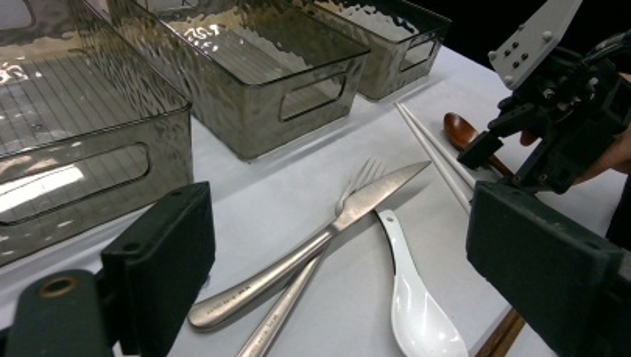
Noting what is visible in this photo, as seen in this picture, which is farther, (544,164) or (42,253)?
(544,164)

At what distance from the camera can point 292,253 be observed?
0.236 m

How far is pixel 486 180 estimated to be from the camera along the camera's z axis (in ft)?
1.132

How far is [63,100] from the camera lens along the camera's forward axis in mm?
310

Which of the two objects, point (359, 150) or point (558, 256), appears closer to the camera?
point (558, 256)

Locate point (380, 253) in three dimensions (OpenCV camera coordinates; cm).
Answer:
(5.0, 5.7, 25.8)

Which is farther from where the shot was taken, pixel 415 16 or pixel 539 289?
pixel 415 16

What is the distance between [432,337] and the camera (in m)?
0.203

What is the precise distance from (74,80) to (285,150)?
22.6cm

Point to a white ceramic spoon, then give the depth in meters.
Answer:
(416, 309), 0.217 meters

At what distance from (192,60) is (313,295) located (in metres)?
0.205

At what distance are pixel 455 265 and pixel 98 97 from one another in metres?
0.354

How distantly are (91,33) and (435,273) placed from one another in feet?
1.268

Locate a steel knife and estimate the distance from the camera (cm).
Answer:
(351, 212), 26.2 cm

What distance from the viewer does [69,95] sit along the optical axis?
31.6 cm

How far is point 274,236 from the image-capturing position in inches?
9.88

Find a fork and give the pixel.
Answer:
[362,176]

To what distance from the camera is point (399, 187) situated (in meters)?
0.286

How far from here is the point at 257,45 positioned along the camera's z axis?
44.9 centimetres

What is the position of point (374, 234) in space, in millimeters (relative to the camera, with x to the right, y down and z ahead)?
(47, 45, 270)
